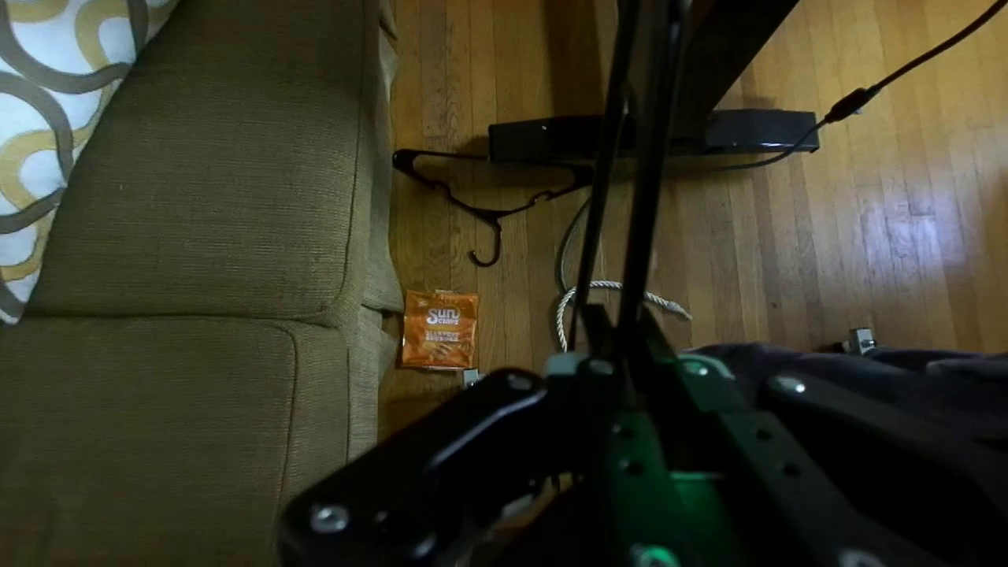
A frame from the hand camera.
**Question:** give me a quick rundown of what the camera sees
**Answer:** A top-down view of a wood floor next to an olive-brown couch with a patterned pillow on it. On the floor there's an orange snack bag, a black hanger, a piece of rope and a black stand or furniture leg with a cable by it. The dark gripper mechanism fills much of the bottom of the frame.

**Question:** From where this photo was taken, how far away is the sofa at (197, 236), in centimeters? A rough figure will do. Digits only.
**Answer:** 69

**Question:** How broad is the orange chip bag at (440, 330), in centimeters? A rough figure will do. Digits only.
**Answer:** 15

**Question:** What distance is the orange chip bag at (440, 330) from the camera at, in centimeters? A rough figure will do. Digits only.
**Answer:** 116

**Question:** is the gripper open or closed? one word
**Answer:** Closed

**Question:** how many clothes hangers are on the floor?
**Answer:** just one

